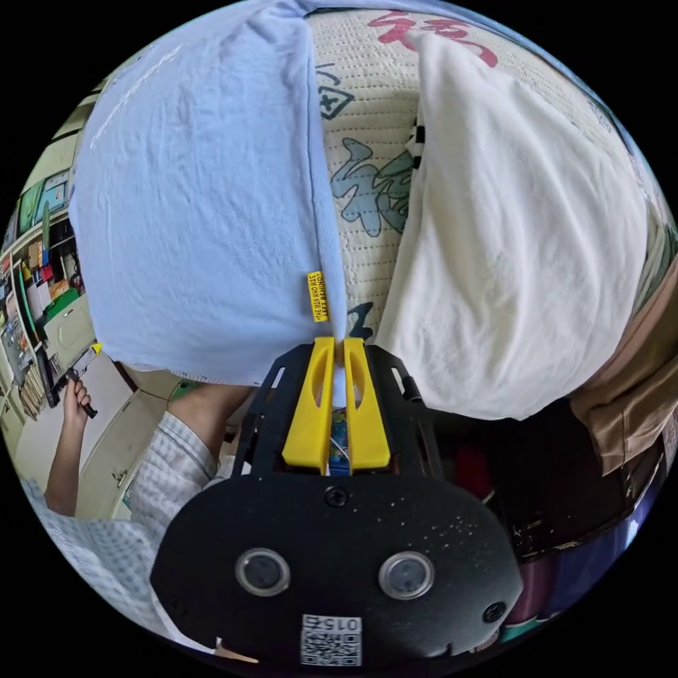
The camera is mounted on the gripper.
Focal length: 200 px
Comparing how far the spot at pixel column 211, row 296 and the spot at pixel column 457, row 315 are from the camera, the farther is the spot at pixel column 211, row 296.
From the spot at pixel column 354, row 304 to the spot at pixel column 294, row 223 it is 9.6 cm.
The spot at pixel column 275, row 229 is at a depth of 15.9 cm.
The estimated distance from the spot at pixel column 275, row 229 to the spot at pixel column 175, row 369 is 29.8 cm.
The spot at pixel column 191, row 363 appears at a camera distance of 26.8 cm.
Out of the spot at pixel column 175, row 369 and the spot at pixel column 294, row 223, closest to the camera is the spot at pixel column 294, row 223.
